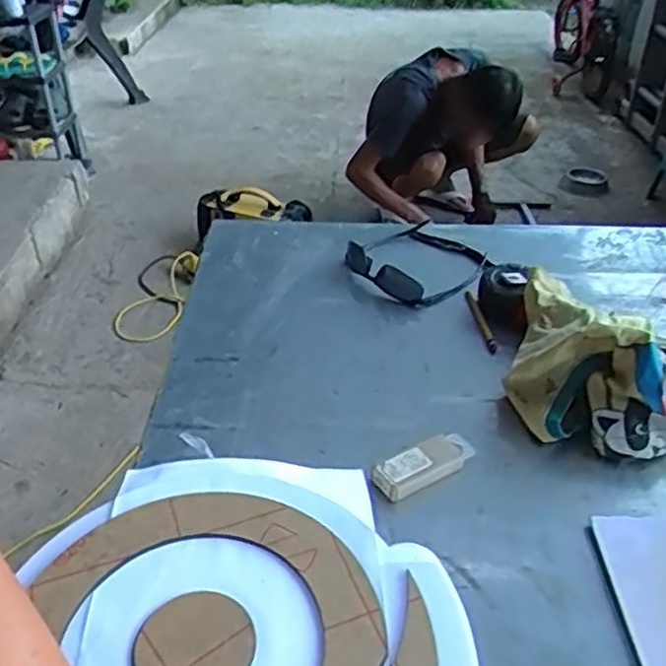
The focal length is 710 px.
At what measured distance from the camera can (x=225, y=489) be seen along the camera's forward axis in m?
0.538

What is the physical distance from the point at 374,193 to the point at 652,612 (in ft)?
5.805

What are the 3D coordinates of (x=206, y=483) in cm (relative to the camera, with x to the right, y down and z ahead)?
(-9.6, 11.4, 53.8)

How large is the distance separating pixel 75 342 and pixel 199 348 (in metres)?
1.426

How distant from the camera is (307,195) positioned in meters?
2.826

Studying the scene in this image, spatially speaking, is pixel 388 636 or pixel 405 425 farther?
pixel 405 425

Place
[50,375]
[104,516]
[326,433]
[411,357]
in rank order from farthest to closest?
1. [50,375]
2. [411,357]
3. [326,433]
4. [104,516]

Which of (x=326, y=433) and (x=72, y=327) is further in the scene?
(x=72, y=327)

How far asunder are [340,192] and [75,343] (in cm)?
118.4

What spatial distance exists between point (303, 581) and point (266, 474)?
103mm

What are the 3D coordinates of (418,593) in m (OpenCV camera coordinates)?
(0.056, 0.172, 0.470)

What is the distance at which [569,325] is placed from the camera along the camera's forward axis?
738 millimetres

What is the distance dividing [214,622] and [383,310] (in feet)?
1.555

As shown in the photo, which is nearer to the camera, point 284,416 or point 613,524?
point 613,524

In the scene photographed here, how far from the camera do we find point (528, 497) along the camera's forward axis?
2.053 feet

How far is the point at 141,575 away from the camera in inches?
18.74

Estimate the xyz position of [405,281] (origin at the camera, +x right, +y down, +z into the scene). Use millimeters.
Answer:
(87, -62, 851)

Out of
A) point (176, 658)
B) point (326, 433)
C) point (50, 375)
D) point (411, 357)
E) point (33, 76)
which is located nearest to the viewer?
point (176, 658)

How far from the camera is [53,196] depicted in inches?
92.01

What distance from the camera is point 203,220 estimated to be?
238.9 cm

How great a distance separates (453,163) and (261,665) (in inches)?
90.07

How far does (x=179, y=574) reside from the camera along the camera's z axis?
477mm

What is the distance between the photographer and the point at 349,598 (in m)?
0.463
